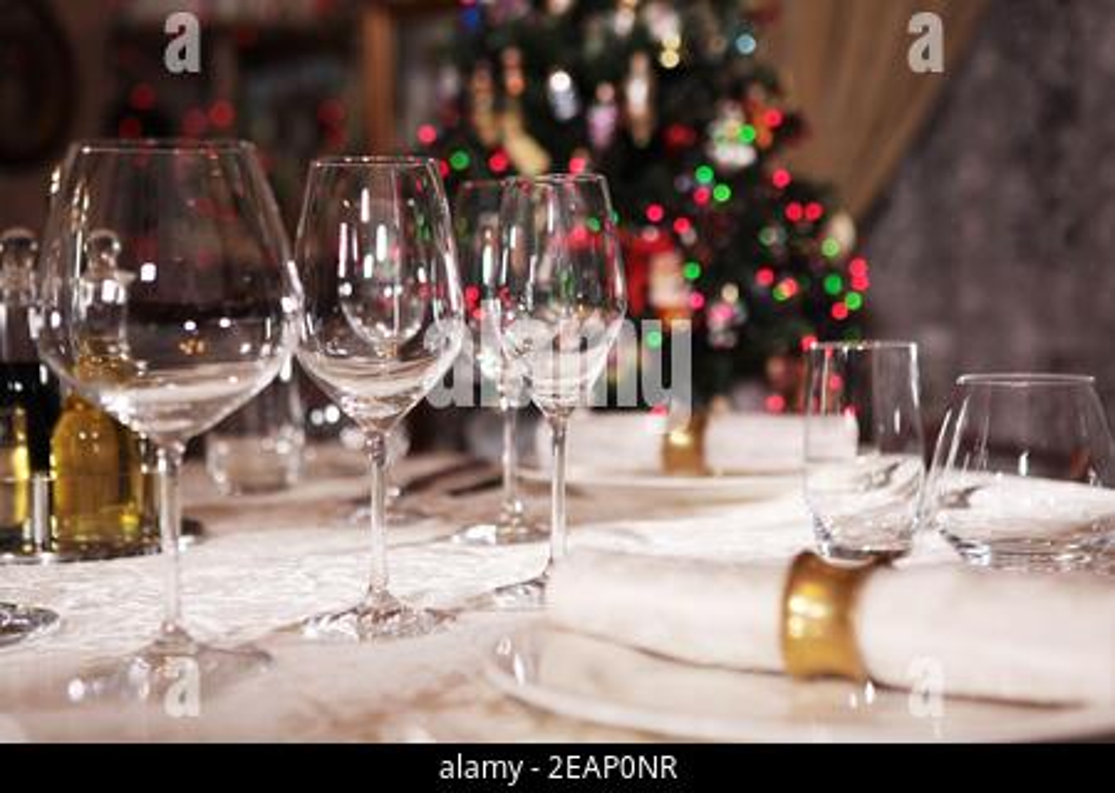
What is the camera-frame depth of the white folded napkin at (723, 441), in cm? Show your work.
Edge pixels: (536, 441), (804, 441)
True size across the line of sight ≈ 26.2 cm
Size in pixels = 804 - 536 = 268 px
Focal length ≈ 1490 px
Depth = focal length × true size / size in pixels = 1490 × 26.2 / 268 = 145.7 cm
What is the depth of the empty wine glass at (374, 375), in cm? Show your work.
Edge pixels: (374, 155), (386, 638)
True size across the line of sight ≈ 27.3 cm
Size in pixels = √((386 - 374)² + (638 - 155)²) = 483 px
Depth = focal length × true size / size in pixels = 1490 × 27.3 / 483 = 84.2 cm
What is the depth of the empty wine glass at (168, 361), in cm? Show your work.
Edge pixels: (165, 140), (165, 694)
True size across the line of sight ≈ 27.4 cm
Size in pixels = 694 - 140 = 554 px
Depth = focal length × true size / size in pixels = 1490 × 27.4 / 554 = 73.7 cm
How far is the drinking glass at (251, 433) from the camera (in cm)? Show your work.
Edge pixels: (288, 360), (287, 489)
True size across the line of sight ≈ 12.7 cm
Size in pixels = √((288 - 287)² + (489 - 360)²) = 129 px
Depth = focal length × true size / size in pixels = 1490 × 12.7 / 129 = 146.7 cm
